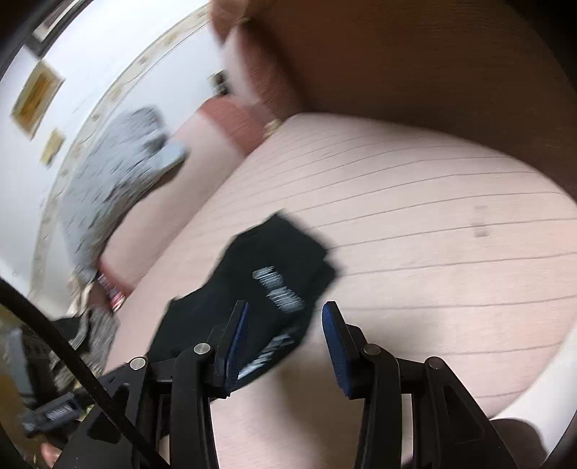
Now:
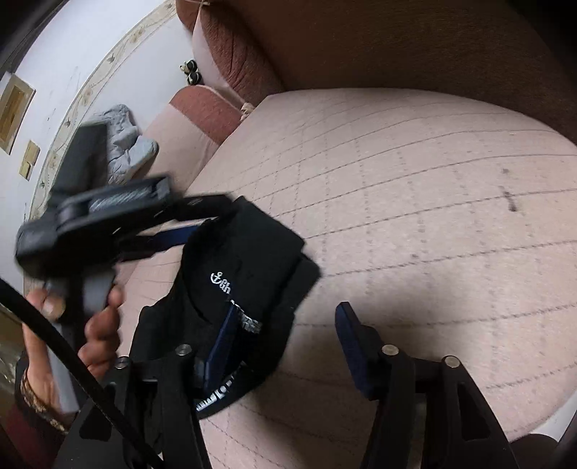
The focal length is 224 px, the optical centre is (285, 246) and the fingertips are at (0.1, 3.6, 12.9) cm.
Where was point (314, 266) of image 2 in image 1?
[330, 271]
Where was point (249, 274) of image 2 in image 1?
[282, 276]
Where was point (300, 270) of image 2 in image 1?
[319, 273]
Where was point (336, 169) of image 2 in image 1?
[355, 197]
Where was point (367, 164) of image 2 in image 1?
[378, 196]
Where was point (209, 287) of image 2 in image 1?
[248, 282]
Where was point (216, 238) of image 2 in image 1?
[256, 242]
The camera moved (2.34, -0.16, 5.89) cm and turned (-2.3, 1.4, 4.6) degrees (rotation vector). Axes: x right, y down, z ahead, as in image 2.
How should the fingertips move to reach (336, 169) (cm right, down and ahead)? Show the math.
Match in image 1: (355, 197)
Lens distortion: too large to triangulate
Depth by eye ≈ 21.5 cm
Right of the camera ≈ 5.2 cm
Down from the camera ≈ -8.0 cm
Offset = (right, down, depth) - fingertips = (5.2, -8.0, 21.5) - (0.1, 3.6, 12.9) = (5.1, -11.6, 8.6) cm
If I closed now, would that point be between the fingertips? no
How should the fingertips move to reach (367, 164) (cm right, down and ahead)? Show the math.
Match in image 1: (378, 196)
Lens distortion: too large to triangulate
Depth by eye ≈ 19.3 cm
Right of the camera ≈ 7.9 cm
Down from the camera ≈ -7.9 cm
Offset = (right, down, depth) - fingertips = (7.9, -7.9, 19.3) - (0.1, 3.6, 12.9) = (7.8, -11.5, 6.4) cm
If I closed now, would that point be between the fingertips? no
